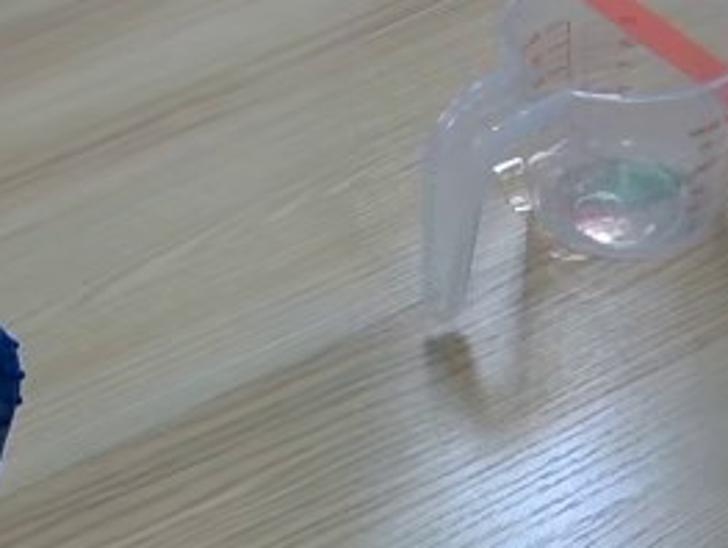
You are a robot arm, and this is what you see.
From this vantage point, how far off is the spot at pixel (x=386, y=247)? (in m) Roughly 0.441 m.
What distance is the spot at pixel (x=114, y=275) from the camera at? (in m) I'd estimate 0.451 m.
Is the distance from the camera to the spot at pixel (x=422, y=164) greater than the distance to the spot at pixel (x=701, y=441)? Yes
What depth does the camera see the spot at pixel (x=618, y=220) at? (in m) About 0.399 m from the camera.
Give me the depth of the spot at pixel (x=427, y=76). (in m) Looks like 0.520 m.
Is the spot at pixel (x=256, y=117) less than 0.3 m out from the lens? No
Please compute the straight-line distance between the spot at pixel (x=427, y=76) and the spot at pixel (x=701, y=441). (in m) Around 0.236 m.
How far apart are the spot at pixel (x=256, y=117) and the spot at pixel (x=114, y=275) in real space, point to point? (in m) About 0.111 m.
